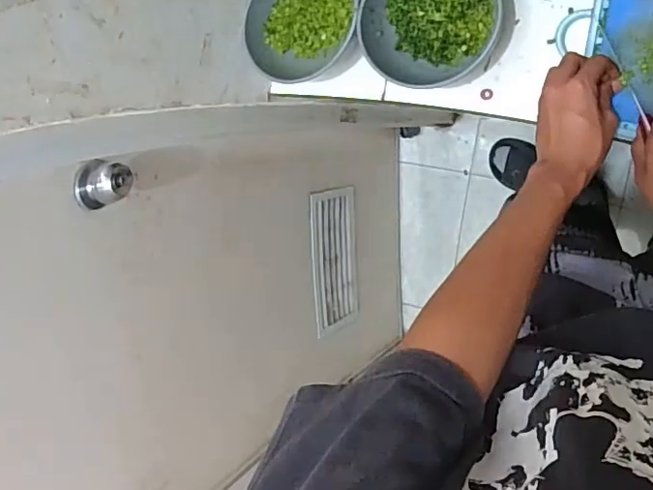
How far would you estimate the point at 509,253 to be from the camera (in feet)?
1.403

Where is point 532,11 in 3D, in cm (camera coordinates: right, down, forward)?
(20.7, -27.5, 61.7)

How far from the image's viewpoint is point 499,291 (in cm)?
40.4

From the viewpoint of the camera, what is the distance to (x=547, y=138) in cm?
52.0

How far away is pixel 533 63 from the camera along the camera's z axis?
621mm

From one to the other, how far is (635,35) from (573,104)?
0.136 meters

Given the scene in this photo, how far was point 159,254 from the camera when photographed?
0.908 metres

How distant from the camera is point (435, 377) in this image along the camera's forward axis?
361 millimetres

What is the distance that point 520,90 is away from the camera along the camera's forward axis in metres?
0.632

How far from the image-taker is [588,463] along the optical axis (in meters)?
0.265

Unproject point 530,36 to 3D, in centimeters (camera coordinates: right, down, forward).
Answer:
(20.8, -24.4, 62.0)

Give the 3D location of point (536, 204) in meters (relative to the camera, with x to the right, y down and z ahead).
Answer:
(0.169, -0.036, 0.470)

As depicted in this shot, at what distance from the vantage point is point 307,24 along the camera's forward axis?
0.723 meters
